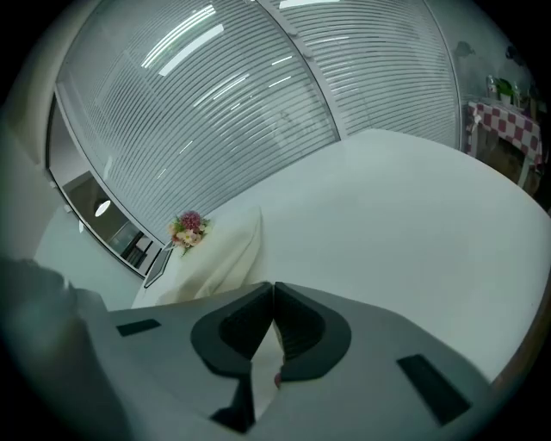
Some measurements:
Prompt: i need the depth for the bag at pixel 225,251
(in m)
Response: Estimated at 0.26 metres.

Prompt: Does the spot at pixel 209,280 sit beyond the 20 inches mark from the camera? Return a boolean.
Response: False

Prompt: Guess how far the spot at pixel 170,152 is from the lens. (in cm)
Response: 40 centimetres, roughly.

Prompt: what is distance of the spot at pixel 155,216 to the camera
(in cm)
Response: Estimated at 56 centimetres.

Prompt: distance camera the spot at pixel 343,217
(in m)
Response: Maybe 0.18 metres.

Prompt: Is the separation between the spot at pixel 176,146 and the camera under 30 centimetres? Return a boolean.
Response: False

